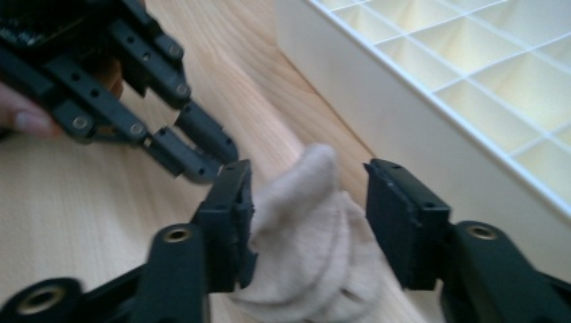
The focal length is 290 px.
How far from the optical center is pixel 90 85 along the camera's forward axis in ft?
0.440

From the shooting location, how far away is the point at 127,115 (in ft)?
0.455

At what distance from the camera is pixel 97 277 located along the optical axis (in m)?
0.164

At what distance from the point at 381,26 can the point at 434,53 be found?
5.0cm

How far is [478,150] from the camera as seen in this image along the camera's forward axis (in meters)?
0.124

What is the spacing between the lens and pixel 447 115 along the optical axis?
131mm

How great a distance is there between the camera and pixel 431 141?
0.149 m

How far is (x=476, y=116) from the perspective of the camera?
0.192 meters

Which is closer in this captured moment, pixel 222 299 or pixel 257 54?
pixel 222 299

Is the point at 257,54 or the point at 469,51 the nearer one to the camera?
the point at 469,51

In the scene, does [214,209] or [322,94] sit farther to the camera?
[322,94]

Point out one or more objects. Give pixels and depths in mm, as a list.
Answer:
- sock [303, 248]: 114 mm

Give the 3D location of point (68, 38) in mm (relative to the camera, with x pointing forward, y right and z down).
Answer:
(133, -99, -56)

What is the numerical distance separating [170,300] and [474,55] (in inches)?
11.26

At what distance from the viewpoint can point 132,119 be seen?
139mm

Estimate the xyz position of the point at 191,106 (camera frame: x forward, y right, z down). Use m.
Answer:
(0.158, -0.050, -0.029)

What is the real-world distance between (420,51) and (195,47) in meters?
0.213

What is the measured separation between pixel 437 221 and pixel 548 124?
21.4 cm
